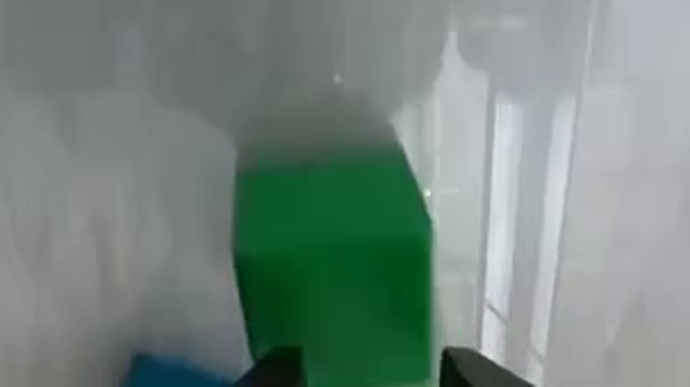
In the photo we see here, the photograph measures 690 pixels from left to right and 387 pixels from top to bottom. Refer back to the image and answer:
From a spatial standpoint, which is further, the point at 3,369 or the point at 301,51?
the point at 3,369

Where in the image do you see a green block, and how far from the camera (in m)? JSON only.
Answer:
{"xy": [331, 272], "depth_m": 0.108}

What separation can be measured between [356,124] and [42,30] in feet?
0.173

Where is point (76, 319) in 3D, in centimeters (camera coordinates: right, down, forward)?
(-5.3, 2.5, 14.1)

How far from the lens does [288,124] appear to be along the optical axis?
0.127 metres

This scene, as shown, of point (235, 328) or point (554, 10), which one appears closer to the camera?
point (554, 10)

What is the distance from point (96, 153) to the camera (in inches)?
4.95

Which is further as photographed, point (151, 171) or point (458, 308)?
point (458, 308)

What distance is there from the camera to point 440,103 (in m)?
0.129

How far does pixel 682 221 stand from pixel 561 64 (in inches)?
1.67

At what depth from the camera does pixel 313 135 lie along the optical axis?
12.9 cm

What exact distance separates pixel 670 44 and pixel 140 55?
3.42 inches

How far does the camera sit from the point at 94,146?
12.5 cm

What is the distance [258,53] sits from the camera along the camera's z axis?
0.398 feet

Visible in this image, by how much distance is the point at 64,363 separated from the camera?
0.145 meters

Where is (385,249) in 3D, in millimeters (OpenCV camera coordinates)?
(6, 8, 108)

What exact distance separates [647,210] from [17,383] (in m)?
0.129

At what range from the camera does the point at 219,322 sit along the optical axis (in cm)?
14.4
